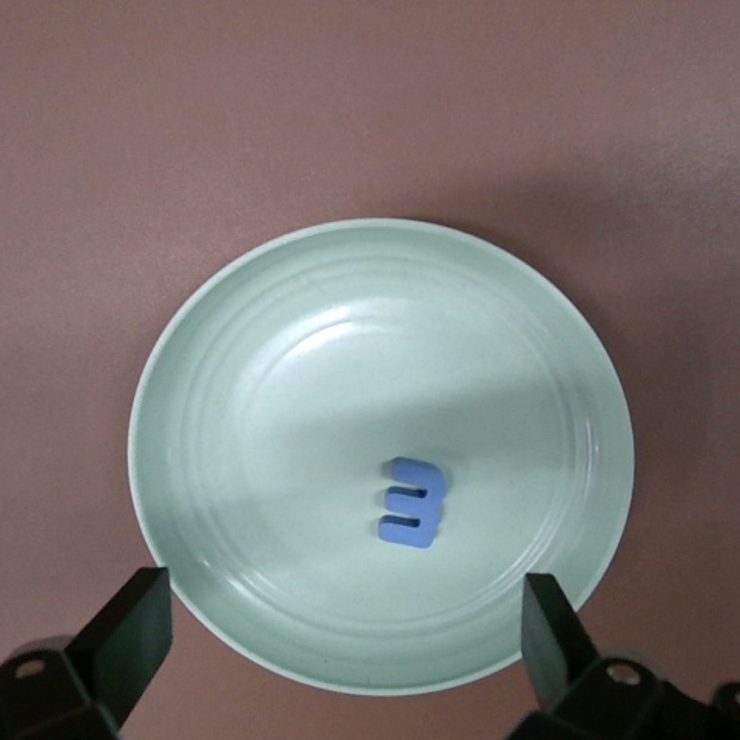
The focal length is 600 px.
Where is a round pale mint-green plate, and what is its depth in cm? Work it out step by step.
Pixel: (358, 346)
Endpoints: (192, 612), (565, 298)
Apparent size = sqrt((565 - 192)**2 + (612 - 298)**2) = 488 px
Actual size ~ 19.8 cm
Depth = focal length * actual size / apparent size = 600 * 19.8 / 488 = 24.3 cm
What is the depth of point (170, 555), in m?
0.250
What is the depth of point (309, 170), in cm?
23.9
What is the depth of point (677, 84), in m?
0.227
